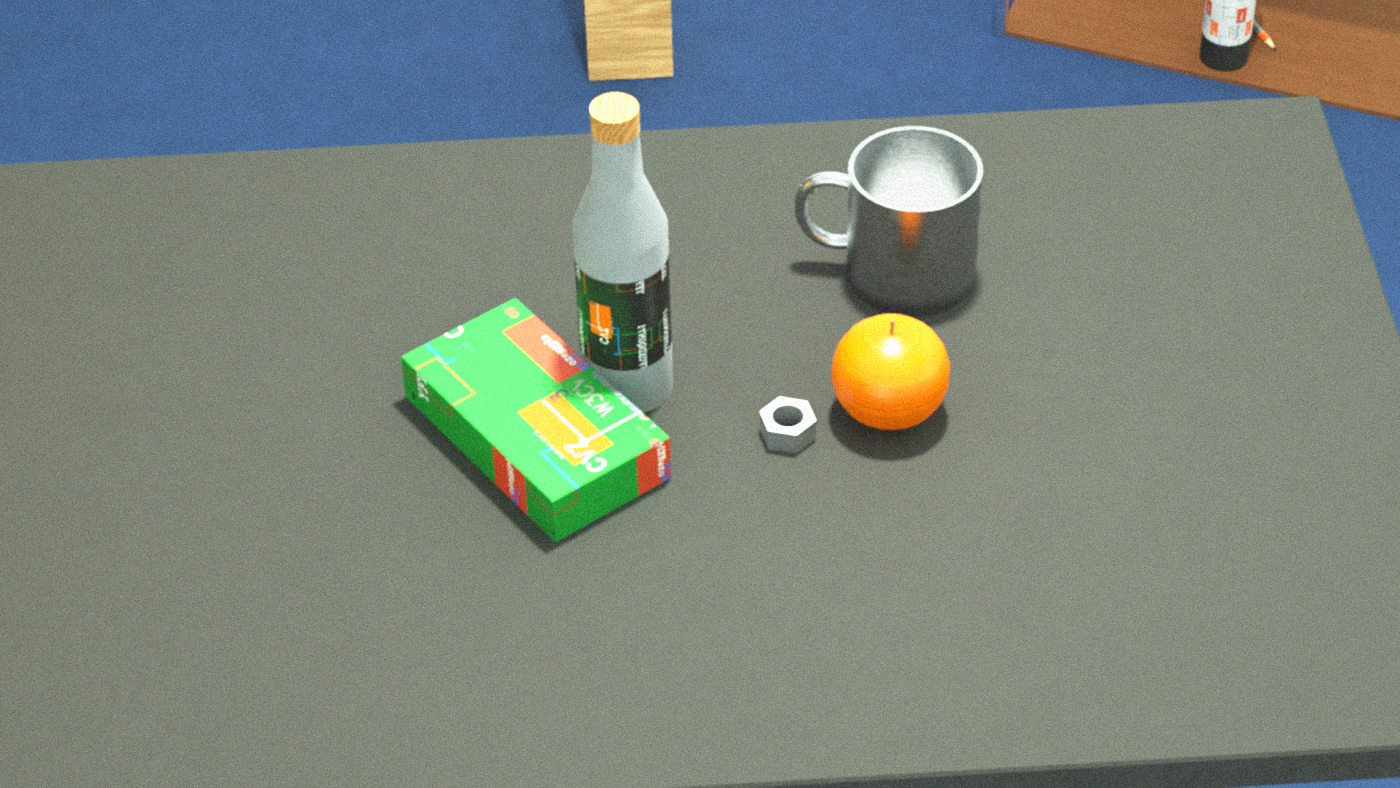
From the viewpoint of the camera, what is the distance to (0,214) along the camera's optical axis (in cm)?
211.2

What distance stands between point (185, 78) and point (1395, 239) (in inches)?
58.68

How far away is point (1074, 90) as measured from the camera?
369.4cm

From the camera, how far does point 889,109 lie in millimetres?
3673

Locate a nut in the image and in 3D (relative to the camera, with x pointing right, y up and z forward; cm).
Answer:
(787, 415), at (5.7, -1.4, 194.1)

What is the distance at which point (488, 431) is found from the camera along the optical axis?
1892mm

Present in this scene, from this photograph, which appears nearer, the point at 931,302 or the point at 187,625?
the point at 187,625

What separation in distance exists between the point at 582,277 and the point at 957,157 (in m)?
0.292

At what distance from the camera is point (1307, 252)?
205.8cm

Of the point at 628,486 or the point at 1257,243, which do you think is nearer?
the point at 628,486

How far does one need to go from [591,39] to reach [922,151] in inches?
66.68

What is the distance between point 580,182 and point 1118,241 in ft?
1.250

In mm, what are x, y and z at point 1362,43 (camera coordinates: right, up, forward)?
(828, 438, 3741)

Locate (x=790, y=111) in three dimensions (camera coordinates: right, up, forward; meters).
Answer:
(0.111, 0.347, 3.674)

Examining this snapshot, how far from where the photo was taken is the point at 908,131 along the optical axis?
2.017 metres

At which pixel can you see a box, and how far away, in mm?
(536, 419), 1899 mm

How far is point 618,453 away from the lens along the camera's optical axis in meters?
1.876

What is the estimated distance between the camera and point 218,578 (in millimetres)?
1856

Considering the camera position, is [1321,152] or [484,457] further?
[1321,152]
